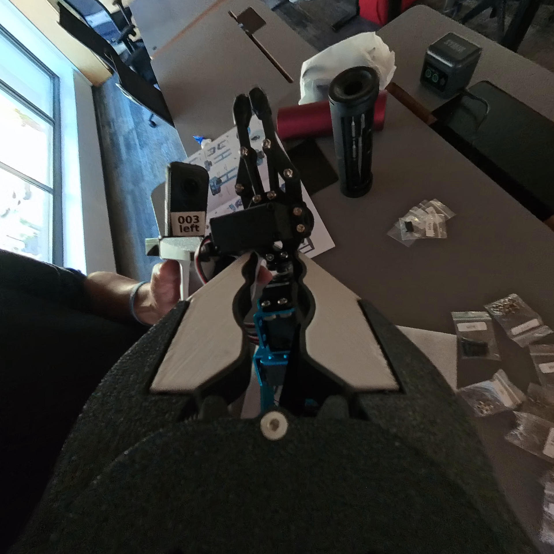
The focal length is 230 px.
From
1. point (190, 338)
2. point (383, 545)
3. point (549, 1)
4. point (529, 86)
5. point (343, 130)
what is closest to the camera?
point (383, 545)

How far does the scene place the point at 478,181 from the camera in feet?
1.178

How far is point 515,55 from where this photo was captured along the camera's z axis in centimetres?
40.0

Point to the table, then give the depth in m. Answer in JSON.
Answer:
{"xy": [419, 263], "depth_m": 0.353}

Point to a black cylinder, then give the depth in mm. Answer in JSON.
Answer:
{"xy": [353, 132], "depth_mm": 299}

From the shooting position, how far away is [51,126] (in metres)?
2.709

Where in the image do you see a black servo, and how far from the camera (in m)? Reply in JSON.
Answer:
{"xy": [243, 229], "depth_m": 0.126}

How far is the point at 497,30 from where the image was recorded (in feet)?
5.023

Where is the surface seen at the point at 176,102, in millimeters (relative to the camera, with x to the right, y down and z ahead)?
(-569, -988, 1314)

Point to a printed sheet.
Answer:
(314, 237)

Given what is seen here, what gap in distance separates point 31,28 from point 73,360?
5003mm

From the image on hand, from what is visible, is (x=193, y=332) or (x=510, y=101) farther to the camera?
(x=510, y=101)

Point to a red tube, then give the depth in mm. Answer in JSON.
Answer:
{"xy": [305, 123], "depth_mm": 455}

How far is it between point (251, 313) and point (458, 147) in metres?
0.456

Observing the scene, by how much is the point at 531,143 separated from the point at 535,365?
0.324 metres

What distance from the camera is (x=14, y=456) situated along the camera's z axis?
0.194 metres

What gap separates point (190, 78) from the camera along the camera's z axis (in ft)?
4.398

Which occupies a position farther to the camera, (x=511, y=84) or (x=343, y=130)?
(x=511, y=84)

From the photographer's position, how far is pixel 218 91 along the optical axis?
1.208 metres

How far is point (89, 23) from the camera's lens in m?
2.819

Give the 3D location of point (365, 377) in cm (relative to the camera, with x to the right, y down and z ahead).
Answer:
(2.5, 2.8, 6.5)

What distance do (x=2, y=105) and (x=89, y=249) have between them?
1.875 meters
